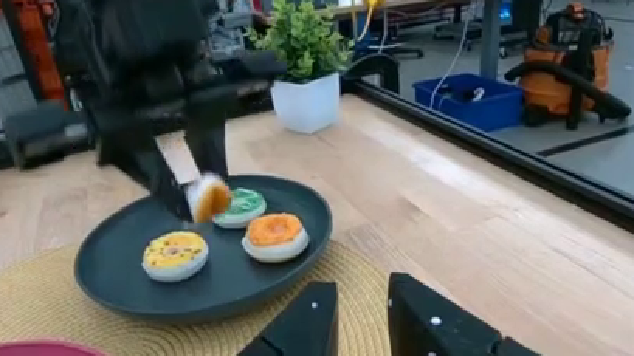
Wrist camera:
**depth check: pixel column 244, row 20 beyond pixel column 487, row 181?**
yes

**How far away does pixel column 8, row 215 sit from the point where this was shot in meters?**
0.500 m

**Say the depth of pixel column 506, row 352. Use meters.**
0.068 m

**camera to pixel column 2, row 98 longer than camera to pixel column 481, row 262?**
yes

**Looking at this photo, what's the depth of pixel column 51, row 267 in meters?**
0.406 m

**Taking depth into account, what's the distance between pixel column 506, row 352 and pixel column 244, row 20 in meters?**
2.203 m

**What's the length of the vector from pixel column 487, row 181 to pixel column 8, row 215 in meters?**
0.476 m

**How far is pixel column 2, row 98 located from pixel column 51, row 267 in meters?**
2.502 m

